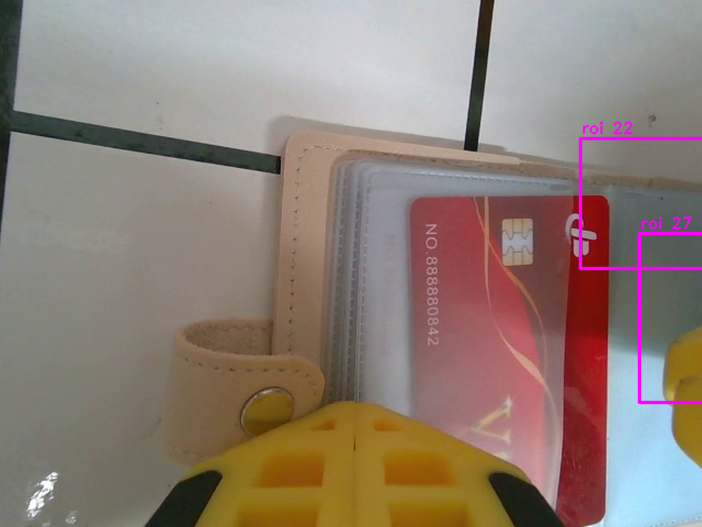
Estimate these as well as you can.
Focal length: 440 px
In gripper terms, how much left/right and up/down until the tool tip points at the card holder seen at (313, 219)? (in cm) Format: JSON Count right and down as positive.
{"right_cm": -1.0, "down_cm": -3.8}
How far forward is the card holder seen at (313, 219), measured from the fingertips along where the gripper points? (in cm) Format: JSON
{"result_cm": 2.4}
